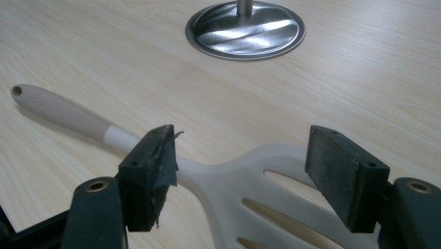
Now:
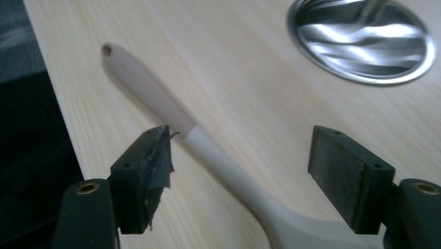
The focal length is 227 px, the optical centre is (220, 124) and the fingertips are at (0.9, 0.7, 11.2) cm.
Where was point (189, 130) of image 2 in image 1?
[105, 131]
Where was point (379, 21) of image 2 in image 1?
[255, 14]
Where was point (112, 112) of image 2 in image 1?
[31, 142]
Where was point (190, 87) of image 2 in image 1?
[107, 102]
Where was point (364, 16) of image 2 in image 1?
[242, 13]
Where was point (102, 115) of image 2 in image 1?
[21, 148]
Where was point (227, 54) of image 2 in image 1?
[138, 70]
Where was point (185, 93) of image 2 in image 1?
[103, 108]
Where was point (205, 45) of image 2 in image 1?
[117, 68]
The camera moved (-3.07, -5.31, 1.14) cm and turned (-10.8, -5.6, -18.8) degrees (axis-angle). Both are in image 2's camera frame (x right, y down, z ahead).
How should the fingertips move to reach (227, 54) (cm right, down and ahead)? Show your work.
Match in image 1: (138, 70)
Lens distortion: small
Without the rotation = (138, 70) rotated by (10.8, 5.6, 18.8) degrees = (187, 3)
Disparity in y = 3 - 54 = -51 px
Pixels from centre = 3 - 124 = -121 px
Depth = (focal length · move down - pixels from centre · move ahead) / disparity = (227 · (-5.31) - (-121) · 1.14) / (-51) = (-1205.37 - (-137.94)) / (-51) = -1067.43 / (-51) = 20.9 cm
Right of the camera = (x - centre x) · depth / focal length = (227 - 220) · 20.9 / 227 = 0.6 cm
Down from the camera = (y - centre y) · depth / focal length = (54 - 124) · 20.9 / 227 = -6.4 cm
From the fingertips = (right, down, depth) - fingertips = (0.6, -6.4, 20.9) - (0.9, 0.7, 11.2) = (-0.3, -7.1, 9.7) cm
Is that point where the fingertips would close? no
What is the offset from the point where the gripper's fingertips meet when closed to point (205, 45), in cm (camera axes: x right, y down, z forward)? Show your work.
Match in image 1: (117, 68)
Lens distortion: small
Without the rotation = (117, 68) rotated by (10.8, 5.6, 18.8) degrees = (167, -5)
Disparity in y = -5 - 45 = -50 px
Pixels from centre = -5 - 124 = -129 px
Depth = (focal length · move down - pixels from centre · move ahead) / disparity = (227 · (-5.31) - (-129) · 1.14) / (-50) = (-1205.37 - (-147.06)) / (-50) = -1058.31 / (-50) = 21.2 cm
Right of the camera = (x - centre x) · depth / focal length = (205 - 220) · 21.2 / 227 = -1.4 cm
Down from the camera = (y - centre y) · depth / focal length = (45 - 124) · 21.2 / 227 = -7.4 cm
From the fingertips = (right, down, depth) - fingertips = (-1.4, -7.4, 21.2) - (0.9, 0.7, 11.2) = (-2.3, -8.1, 10.0) cm
Is that point where the fingertips would close? no
